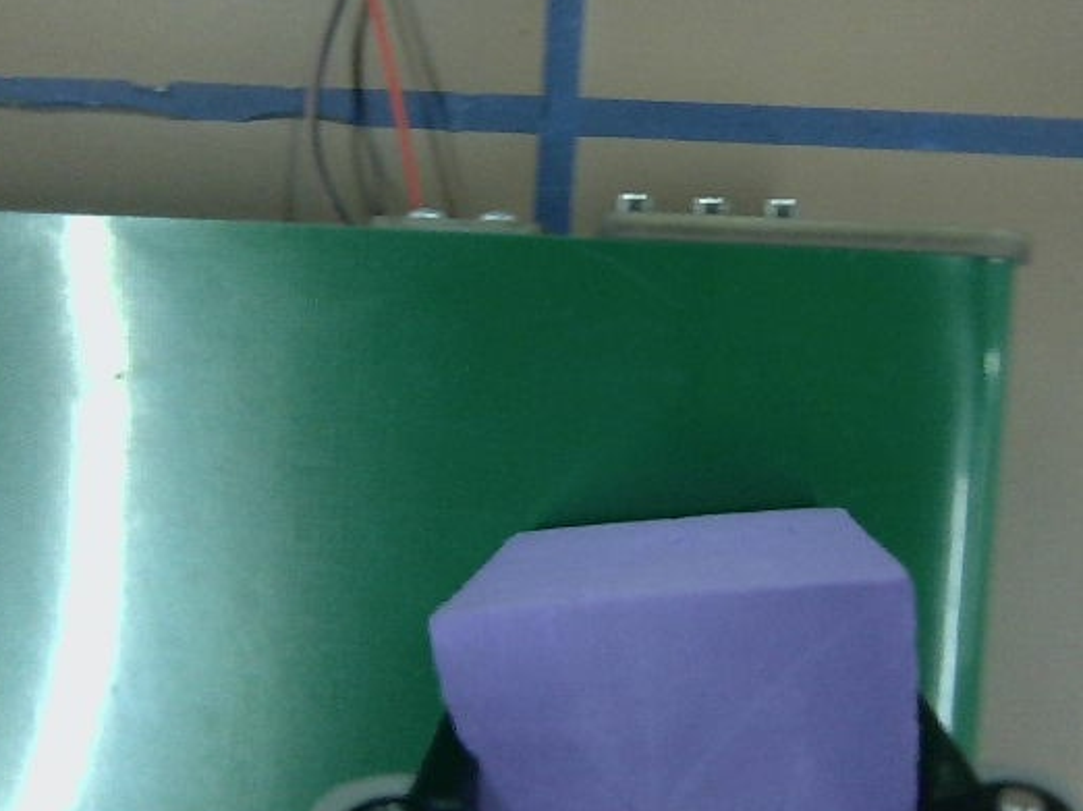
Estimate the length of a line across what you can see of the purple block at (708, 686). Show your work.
True span ≈ 6.1 cm
Opposite edges: (442, 686), (915, 686)
Span in pixels = 915 − 442 = 473 px
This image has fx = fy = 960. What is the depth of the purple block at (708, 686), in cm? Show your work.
Distance = focal length × true span ÷ span in pixels = 960 × 6.1 ÷ 473 = 12.4 cm
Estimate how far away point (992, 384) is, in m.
0.18
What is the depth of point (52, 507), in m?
0.19
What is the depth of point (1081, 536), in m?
0.24
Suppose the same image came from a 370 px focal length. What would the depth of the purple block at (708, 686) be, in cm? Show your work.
Distance = focal length × true span ÷ span in pixels = 370 × 6.1 ÷ 473 = 4.8 cm
